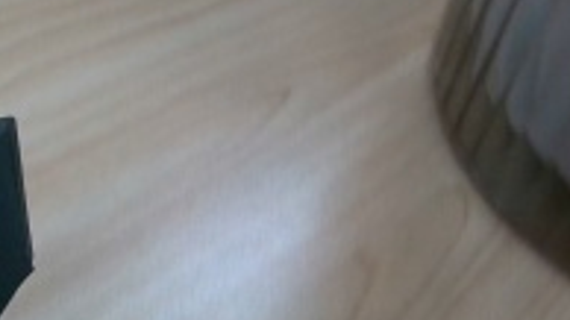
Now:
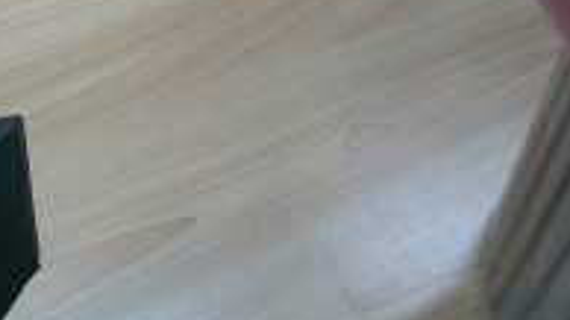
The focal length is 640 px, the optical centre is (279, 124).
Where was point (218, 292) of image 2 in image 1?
out of view
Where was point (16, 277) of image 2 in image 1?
on the gripper
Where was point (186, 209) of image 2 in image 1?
out of view
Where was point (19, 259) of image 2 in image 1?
on the gripper
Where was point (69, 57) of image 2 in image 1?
out of view
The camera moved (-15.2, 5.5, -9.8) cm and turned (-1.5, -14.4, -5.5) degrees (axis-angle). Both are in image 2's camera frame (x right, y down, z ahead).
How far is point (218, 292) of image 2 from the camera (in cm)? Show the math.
Match in image 1: out of view, so can't triangulate
Depth ≈ 20.5 cm
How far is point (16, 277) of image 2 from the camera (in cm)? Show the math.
Match in image 1: it moves with the camera, so can't triangulate
Depth ≈ 8.3 cm
